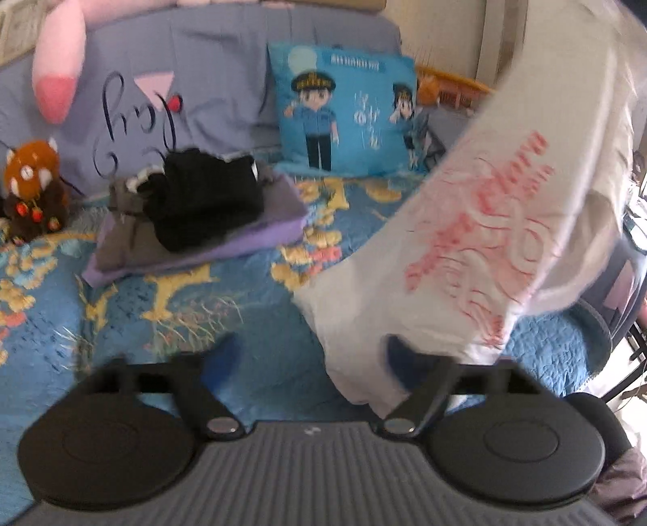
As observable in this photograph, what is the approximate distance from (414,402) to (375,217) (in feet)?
1.74

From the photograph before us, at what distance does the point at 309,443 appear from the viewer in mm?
53

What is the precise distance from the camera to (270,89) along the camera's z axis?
70.4 cm

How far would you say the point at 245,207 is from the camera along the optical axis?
44.9 centimetres

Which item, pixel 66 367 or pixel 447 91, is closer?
pixel 66 367

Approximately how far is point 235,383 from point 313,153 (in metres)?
0.56

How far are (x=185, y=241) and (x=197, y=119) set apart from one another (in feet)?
1.45

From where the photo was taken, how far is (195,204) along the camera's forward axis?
431 mm

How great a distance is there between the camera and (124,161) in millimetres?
664

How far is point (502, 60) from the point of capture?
707 mm

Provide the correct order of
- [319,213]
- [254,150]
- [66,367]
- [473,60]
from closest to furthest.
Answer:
[66,367]
[319,213]
[254,150]
[473,60]

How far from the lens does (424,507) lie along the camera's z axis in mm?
35

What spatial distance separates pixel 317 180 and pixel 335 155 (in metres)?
0.09

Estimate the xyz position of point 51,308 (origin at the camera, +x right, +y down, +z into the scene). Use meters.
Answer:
(-0.420, 0.072, 0.360)

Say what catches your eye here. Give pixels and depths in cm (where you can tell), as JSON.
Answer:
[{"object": "blue cartoon pillow", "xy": [348, 109], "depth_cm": 68.8}, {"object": "white T-shirt", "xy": [464, 243]}, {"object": "red panda plush", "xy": [32, 185]}, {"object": "pink plush", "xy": [60, 69]}, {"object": "blue patterned quilt", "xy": [161, 300], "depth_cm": 39.0}]

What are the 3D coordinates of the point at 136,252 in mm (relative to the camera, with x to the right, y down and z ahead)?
(-274, -19, 427)

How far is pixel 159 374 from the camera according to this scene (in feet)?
0.26

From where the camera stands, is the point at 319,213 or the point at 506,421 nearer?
the point at 506,421
